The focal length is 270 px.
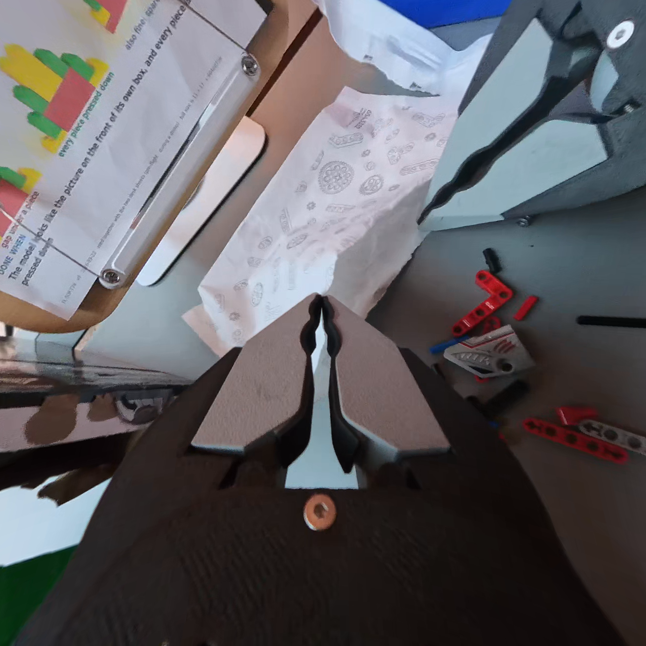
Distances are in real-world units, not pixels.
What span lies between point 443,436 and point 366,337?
1.68 inches

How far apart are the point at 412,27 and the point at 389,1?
0.142ft

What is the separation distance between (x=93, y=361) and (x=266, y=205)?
0.243 metres

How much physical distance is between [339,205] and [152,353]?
241mm

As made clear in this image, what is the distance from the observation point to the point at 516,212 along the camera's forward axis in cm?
12.7

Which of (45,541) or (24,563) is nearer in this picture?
(24,563)

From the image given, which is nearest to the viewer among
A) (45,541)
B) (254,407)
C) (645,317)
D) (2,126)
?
(254,407)

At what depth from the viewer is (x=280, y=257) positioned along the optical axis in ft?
0.676

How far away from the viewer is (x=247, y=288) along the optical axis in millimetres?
224

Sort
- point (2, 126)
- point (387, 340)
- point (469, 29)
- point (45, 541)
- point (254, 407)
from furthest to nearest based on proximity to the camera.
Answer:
point (45, 541) → point (469, 29) → point (2, 126) → point (387, 340) → point (254, 407)

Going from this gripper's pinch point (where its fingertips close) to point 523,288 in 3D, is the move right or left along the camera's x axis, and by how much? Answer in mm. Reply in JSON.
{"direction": "right", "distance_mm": 118}

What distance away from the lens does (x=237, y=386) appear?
0.265 feet

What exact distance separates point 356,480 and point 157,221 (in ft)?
0.776

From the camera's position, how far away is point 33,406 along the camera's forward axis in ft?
0.409

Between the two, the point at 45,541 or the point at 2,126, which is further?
the point at 45,541

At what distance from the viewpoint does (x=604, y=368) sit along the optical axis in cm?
13.7

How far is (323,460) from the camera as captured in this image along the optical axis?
0.185 metres

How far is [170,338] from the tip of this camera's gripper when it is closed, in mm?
206

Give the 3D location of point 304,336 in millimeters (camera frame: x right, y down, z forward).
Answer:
(-7, 5, 102)

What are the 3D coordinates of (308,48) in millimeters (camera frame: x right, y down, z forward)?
(-16, -300, 297)

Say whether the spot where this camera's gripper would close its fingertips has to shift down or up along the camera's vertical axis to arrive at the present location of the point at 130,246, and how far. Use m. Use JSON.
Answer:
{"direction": "up", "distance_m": 0.043}

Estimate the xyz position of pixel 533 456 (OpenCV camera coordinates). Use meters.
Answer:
(0.109, 0.069, 0.140)

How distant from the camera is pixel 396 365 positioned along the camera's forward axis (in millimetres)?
88

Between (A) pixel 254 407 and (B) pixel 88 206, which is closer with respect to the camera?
(A) pixel 254 407

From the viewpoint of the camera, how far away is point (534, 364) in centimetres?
14.1

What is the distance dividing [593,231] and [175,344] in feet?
1.098

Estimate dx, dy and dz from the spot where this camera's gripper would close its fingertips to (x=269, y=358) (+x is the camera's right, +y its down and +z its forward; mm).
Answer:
(-18, 27, -62)
